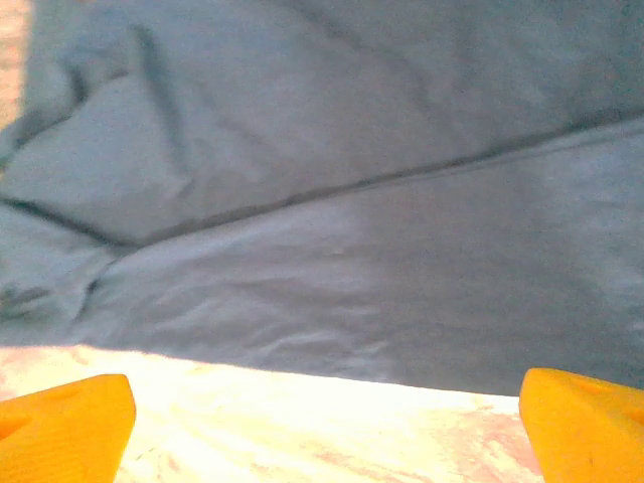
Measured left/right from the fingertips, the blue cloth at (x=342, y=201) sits 1.1 cm right.
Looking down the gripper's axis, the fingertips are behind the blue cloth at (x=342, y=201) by 15.5 cm.
